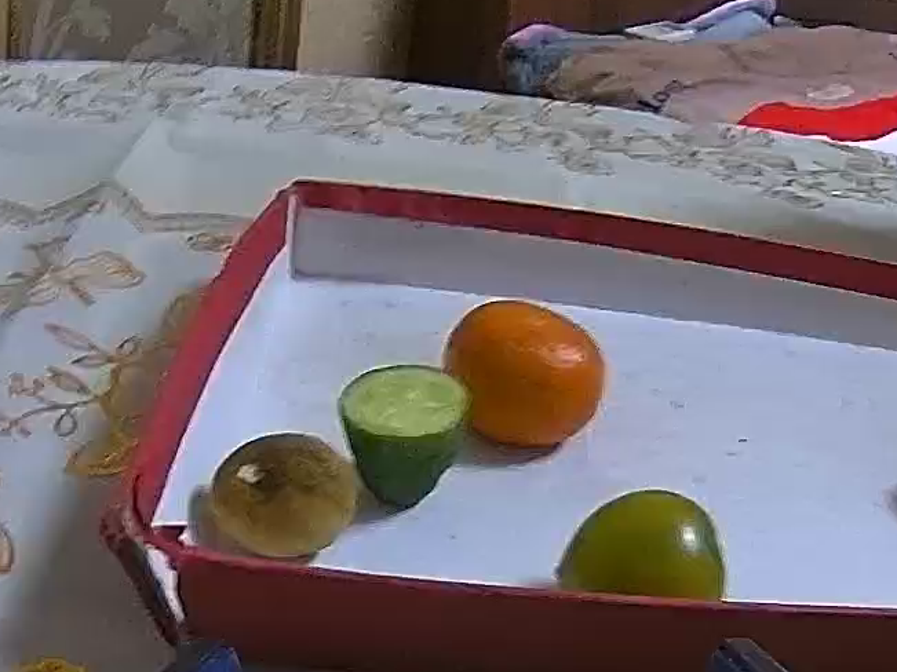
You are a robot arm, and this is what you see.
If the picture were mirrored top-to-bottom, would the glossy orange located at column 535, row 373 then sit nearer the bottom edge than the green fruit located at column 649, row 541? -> yes
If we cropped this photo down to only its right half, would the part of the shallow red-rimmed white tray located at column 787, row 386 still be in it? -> yes
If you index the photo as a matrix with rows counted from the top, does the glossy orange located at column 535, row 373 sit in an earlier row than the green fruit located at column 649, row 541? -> yes
